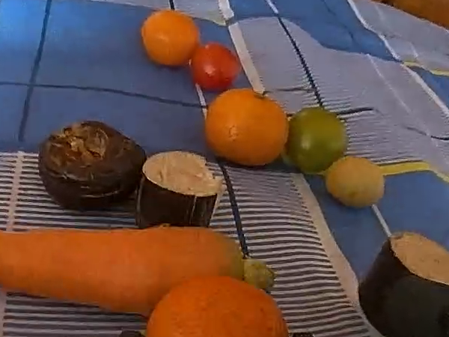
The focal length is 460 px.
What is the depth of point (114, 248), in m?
0.14
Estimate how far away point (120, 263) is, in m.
0.14
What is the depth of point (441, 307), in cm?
12.1
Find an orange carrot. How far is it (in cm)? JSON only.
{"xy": [125, 270], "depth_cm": 13.7}
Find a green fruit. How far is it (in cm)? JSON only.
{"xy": [316, 142], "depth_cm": 22.1}
